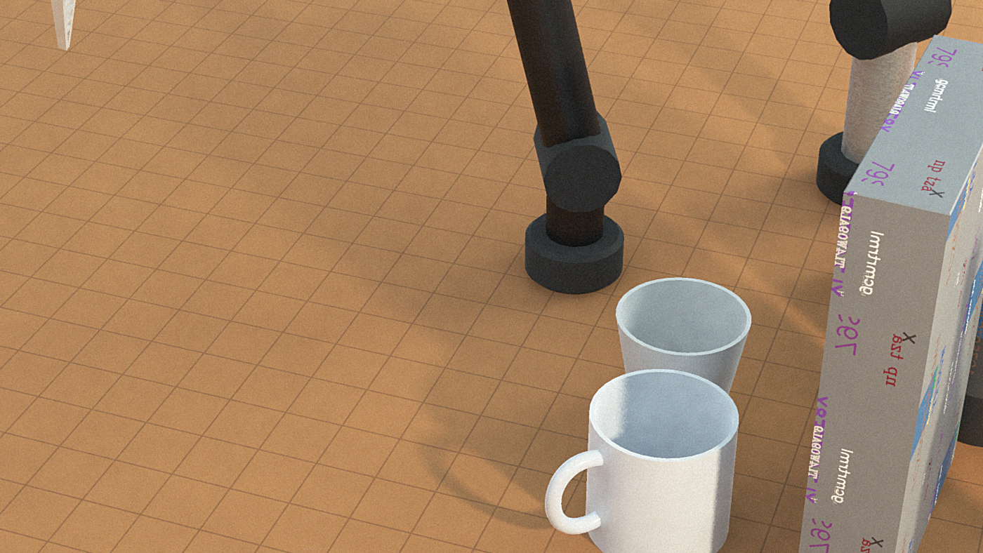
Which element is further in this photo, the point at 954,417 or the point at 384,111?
the point at 384,111

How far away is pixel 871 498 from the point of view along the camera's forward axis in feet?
3.34

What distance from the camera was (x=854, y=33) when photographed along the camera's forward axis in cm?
140.8

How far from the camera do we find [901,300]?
0.94m

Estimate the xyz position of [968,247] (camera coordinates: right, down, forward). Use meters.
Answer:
(0.264, -0.016, 1.011)

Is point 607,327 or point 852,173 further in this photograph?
point 852,173

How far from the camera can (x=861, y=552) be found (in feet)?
3.42

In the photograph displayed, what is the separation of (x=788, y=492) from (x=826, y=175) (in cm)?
37.3

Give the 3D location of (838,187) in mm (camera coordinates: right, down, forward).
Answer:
(279, -71, 1472)

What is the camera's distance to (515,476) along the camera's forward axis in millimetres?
1204

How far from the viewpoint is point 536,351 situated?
1.32 m

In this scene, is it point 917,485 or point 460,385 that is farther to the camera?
point 460,385

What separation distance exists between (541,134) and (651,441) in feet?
0.87

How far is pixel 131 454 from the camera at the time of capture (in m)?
1.22

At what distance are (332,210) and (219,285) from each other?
13.2 cm

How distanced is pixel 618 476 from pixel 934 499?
8.63 inches

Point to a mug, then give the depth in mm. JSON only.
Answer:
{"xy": [651, 487], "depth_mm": 1093}

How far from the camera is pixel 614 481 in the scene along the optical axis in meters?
1.10
